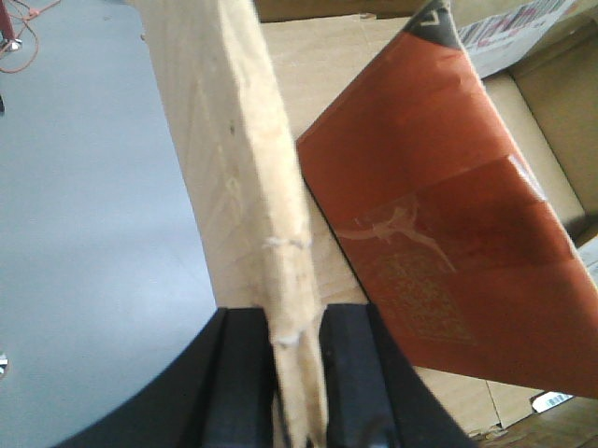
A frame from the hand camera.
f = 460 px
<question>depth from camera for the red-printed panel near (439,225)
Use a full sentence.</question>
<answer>The red-printed panel near (439,225) has a depth from the camera of 0.224 meters.</answer>
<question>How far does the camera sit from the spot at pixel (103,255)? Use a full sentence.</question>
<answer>The camera sees the spot at pixel (103,255) at a depth of 1.233 meters.</answer>
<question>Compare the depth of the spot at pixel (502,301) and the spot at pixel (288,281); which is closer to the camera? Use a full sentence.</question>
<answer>Between the spot at pixel (502,301) and the spot at pixel (288,281), the one closer to the camera is the spot at pixel (288,281).</answer>
